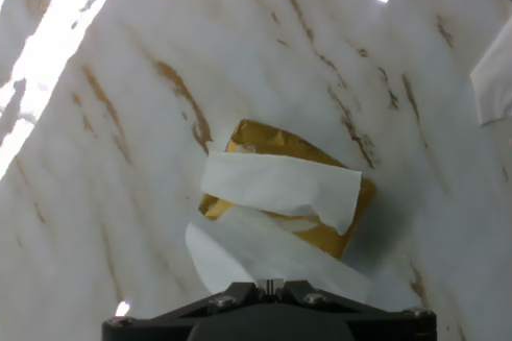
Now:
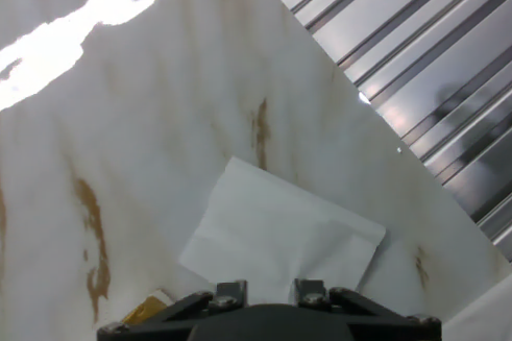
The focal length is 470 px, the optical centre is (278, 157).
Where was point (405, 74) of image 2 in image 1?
out of view
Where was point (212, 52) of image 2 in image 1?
out of view
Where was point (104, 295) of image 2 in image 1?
[209, 139]
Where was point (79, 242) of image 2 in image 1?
[176, 108]
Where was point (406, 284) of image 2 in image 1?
[436, 51]
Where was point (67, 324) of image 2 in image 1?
[190, 170]
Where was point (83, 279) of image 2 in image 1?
[190, 134]
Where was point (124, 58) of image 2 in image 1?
out of view
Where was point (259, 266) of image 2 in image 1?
[317, 79]
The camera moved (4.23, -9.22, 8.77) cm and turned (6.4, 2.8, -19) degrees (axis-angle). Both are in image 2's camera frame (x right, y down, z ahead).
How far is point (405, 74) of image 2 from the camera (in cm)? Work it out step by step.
Match in image 1: out of view, so can't triangulate
Estimated depth ≈ 36.0 cm
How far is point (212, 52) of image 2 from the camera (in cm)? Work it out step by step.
Match in image 1: out of view, so can't triangulate
Estimated depth ≈ 36.1 cm
